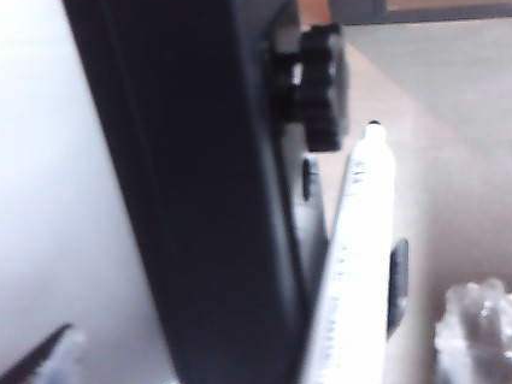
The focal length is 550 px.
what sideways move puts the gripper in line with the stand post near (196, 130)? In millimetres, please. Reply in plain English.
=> 10 mm to the left, more or less.
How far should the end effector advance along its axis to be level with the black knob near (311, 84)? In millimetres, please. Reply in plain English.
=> 18 mm.
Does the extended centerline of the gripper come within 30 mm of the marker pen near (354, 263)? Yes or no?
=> Yes.
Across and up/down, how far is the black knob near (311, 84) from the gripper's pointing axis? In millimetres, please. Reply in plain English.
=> The gripper should go 9 mm to the right and 39 mm up.
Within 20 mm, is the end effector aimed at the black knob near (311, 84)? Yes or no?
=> No.
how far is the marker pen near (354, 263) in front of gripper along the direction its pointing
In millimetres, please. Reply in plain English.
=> Something like 22 mm.
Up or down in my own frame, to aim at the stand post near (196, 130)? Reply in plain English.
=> Up from the camera's view.
